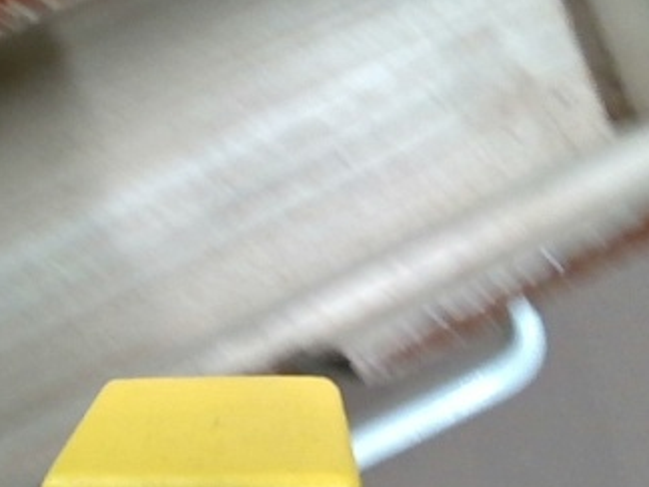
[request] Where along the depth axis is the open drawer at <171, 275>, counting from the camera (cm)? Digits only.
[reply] 25.8
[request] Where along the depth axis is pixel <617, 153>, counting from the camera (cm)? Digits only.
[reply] 24.5
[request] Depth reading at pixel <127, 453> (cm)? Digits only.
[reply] 12.7
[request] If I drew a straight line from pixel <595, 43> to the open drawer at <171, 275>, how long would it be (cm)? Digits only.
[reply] 16.5
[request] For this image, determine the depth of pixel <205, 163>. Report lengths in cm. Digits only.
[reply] 25.7
